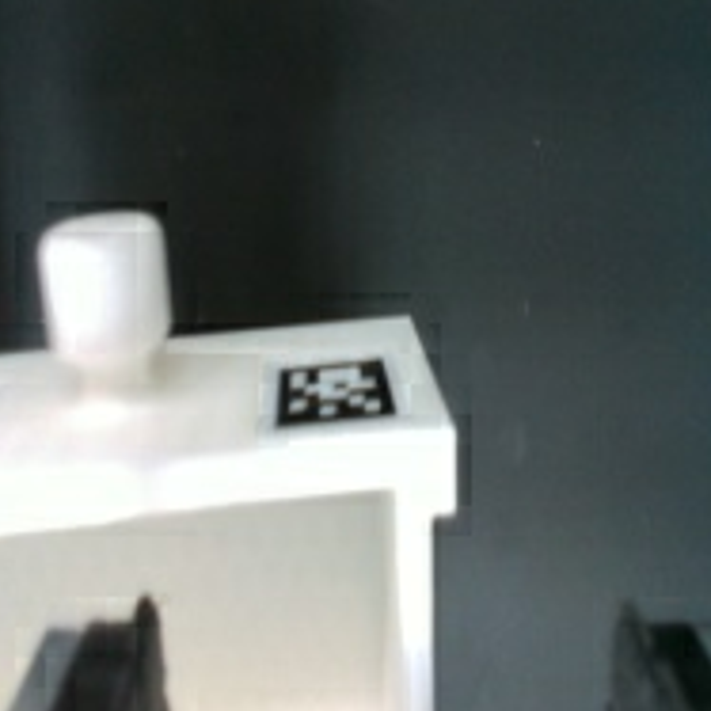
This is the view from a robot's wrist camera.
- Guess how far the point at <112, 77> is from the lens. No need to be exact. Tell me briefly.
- The point at <112, 77> has a depth from the camera of 6 inches.
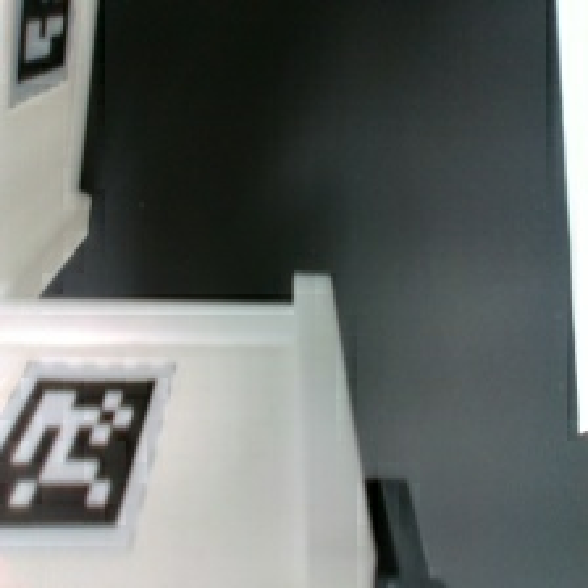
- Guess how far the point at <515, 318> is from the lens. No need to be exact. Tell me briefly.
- The point at <515, 318> has a depth from the camera of 6 inches.
